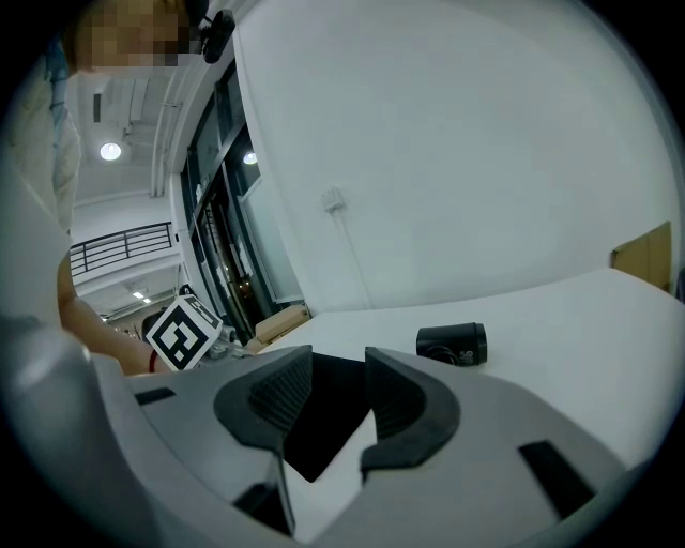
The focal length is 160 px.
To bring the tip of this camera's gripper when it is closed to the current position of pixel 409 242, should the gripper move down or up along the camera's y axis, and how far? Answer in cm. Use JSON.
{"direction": "up", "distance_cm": 14.4}

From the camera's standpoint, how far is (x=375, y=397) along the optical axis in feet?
0.28

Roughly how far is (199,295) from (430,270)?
13.952ft

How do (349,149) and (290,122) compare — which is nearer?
(349,149)

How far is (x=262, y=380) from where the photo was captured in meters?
0.06

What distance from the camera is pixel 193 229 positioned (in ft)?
9.24

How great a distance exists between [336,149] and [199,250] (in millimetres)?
3861

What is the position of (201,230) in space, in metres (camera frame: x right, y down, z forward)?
(-2.633, -0.714, 2.571)

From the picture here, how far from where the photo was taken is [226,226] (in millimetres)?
1949

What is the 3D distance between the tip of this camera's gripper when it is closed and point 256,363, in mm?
48

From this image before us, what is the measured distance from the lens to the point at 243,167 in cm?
159.8

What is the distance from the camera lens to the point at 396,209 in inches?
21.64

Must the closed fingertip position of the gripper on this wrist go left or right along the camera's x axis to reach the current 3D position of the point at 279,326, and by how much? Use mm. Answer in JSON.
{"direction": "left", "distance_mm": 282}

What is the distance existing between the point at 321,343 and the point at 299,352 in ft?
1.59

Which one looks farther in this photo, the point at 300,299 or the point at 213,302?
the point at 213,302

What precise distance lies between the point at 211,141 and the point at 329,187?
2.98 m

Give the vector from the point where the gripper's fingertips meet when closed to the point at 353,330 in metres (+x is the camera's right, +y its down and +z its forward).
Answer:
(0.065, 0.168, 0.440)

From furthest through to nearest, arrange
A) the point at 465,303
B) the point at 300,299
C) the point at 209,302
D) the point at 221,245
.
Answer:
1. the point at 209,302
2. the point at 221,245
3. the point at 300,299
4. the point at 465,303

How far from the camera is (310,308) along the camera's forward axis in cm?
89.9

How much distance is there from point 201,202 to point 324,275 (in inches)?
110.63

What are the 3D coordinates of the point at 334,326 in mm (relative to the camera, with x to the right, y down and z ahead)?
(-12, 243, 636)

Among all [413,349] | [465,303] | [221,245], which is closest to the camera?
[413,349]

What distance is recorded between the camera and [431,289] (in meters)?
0.55

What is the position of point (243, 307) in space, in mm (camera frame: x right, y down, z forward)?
(-1385, 597, 2165)

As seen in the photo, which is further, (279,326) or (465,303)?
(279,326)

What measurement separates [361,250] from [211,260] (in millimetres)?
3171

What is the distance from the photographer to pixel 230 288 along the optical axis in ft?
7.14
